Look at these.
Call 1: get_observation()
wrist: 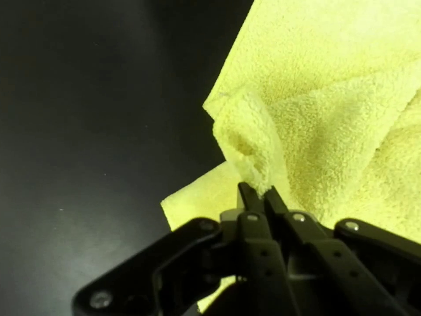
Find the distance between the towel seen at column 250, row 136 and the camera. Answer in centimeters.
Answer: 16.2
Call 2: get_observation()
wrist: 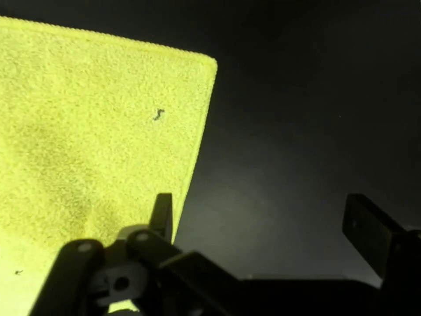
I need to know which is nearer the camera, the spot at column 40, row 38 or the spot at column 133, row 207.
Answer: spot at column 40, row 38
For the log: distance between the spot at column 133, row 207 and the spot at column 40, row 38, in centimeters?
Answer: 13.0
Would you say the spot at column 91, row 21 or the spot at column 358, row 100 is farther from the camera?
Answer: spot at column 358, row 100
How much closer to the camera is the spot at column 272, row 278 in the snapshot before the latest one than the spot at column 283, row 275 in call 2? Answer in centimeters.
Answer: 19.0
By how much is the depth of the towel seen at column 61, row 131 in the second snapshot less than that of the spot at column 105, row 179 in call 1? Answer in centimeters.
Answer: 3.9
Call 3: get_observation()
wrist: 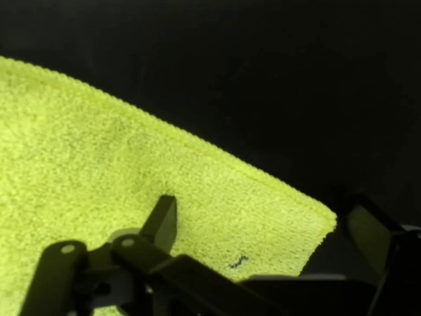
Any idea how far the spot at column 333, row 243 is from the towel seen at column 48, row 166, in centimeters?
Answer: 13.9
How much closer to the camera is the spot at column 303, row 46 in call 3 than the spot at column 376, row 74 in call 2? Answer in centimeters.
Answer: 8.2
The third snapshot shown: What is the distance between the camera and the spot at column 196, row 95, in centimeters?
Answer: 13.8
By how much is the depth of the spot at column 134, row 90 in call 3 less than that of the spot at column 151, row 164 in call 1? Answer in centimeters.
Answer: 11.6
